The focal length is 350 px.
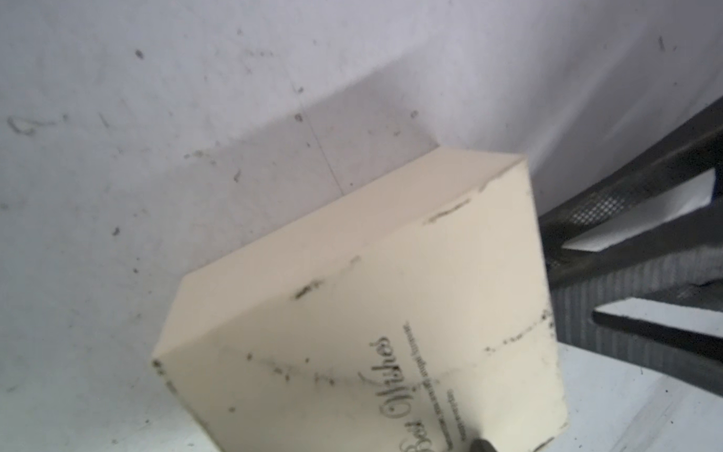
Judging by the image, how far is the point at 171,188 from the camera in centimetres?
8.0

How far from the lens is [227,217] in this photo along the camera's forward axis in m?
0.086

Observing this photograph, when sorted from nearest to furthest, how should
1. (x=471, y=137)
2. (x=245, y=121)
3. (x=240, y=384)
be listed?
(x=240, y=384), (x=245, y=121), (x=471, y=137)

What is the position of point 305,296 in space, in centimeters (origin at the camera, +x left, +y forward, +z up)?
(1.0, 6.2, -1.2)

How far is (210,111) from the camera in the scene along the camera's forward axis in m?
0.079

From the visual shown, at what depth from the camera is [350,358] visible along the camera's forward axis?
68mm

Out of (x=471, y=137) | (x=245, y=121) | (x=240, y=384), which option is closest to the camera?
(x=240, y=384)

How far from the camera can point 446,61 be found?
0.094m

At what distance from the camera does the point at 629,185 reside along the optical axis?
0.102m

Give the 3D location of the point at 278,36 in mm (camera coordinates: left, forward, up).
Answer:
(18, 80, 38)

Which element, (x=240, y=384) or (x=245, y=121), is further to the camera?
(x=245, y=121)

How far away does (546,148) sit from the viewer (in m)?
0.112

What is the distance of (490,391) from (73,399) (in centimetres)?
10.3

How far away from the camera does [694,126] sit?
100mm

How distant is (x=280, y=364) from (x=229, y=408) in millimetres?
12

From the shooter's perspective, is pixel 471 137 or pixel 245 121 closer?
pixel 245 121

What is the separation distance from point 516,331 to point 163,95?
91 mm

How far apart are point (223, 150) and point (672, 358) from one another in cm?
11.9

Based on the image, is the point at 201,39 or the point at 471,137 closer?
the point at 201,39

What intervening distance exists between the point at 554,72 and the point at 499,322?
72mm

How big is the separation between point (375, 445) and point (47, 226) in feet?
0.274

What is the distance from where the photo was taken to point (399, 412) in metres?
0.075

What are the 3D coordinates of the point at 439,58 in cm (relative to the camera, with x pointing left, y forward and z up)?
(-2.0, 9.3, 3.9)
